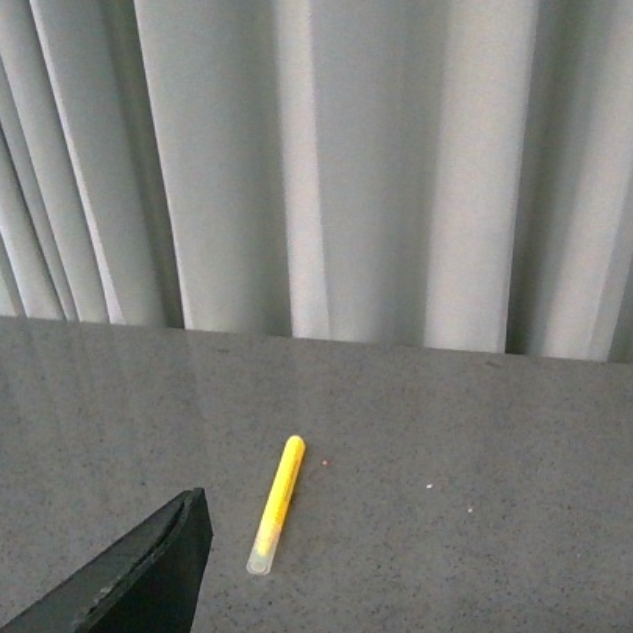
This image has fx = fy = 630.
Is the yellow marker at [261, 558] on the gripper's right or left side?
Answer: left
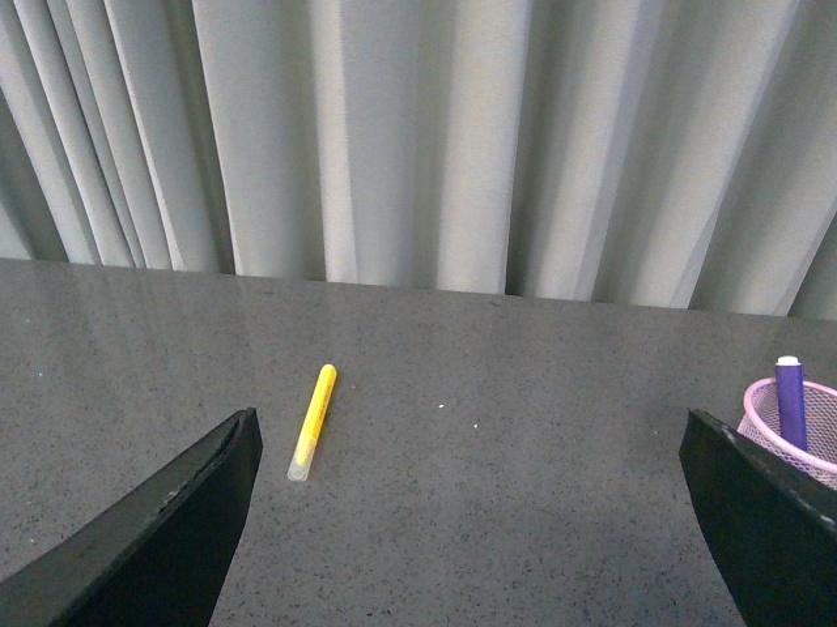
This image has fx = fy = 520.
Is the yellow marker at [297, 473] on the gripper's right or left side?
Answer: left
